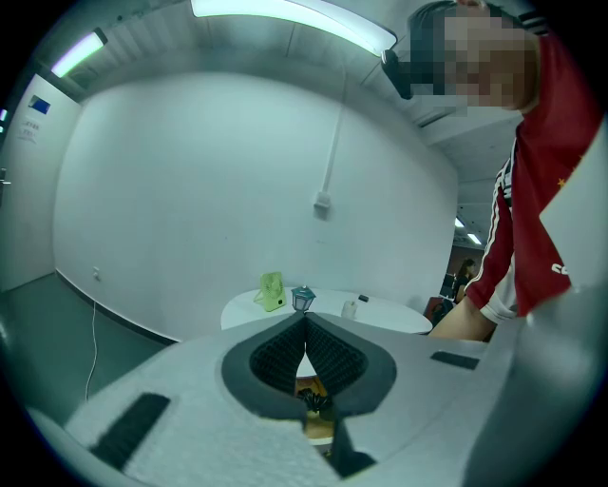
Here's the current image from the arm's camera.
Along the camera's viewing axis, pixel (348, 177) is 96 cm out.
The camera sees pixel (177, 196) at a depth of 67 cm.
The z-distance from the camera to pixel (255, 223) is 83 cm.
